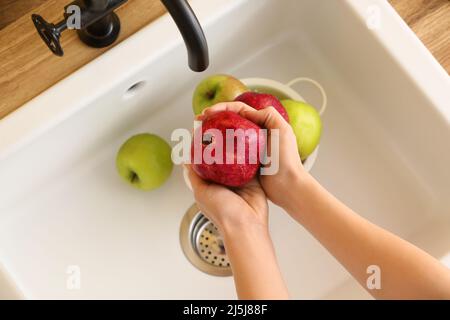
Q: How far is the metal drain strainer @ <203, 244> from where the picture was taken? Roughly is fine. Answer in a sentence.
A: Its depth is about 129cm.
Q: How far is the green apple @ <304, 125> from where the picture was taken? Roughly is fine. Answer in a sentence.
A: Its depth is about 119cm.
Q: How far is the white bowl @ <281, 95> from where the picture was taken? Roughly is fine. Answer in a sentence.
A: Its depth is about 123cm.
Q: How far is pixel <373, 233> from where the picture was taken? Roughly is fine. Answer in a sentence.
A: Its depth is about 104cm.
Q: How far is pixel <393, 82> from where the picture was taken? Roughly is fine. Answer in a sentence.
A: Its depth is about 119cm.
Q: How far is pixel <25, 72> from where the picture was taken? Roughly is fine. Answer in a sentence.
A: Its depth is about 113cm.
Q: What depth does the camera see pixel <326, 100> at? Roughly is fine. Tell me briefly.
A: Around 130cm.
